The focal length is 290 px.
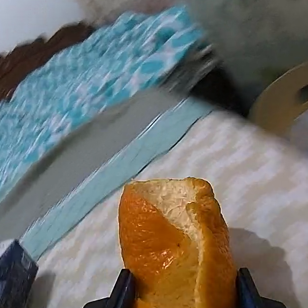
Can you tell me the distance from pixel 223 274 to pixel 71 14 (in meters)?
2.67

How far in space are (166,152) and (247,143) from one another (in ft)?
0.33

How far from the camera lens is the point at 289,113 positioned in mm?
322

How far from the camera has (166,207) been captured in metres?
0.12

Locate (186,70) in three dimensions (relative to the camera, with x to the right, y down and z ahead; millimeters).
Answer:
(64, -179, 602)

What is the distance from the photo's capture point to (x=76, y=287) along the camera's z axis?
0.21 meters

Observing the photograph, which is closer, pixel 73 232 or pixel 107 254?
pixel 107 254

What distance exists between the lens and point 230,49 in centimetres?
51.4

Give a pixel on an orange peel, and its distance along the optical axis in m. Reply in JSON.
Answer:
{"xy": [179, 303], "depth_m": 0.083}

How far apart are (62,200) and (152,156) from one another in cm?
15.3

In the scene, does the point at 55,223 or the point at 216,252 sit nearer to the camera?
the point at 216,252

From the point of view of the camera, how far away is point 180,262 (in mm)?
96

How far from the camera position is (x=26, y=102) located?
6.276 feet

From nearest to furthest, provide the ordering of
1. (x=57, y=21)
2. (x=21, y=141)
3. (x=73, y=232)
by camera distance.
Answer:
(x=73, y=232)
(x=21, y=141)
(x=57, y=21)

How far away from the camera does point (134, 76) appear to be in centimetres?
65.6

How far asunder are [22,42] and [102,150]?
7.387 ft

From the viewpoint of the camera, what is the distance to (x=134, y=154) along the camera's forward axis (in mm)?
341

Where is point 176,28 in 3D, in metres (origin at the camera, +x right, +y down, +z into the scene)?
(0.056, -0.366, 0.796)
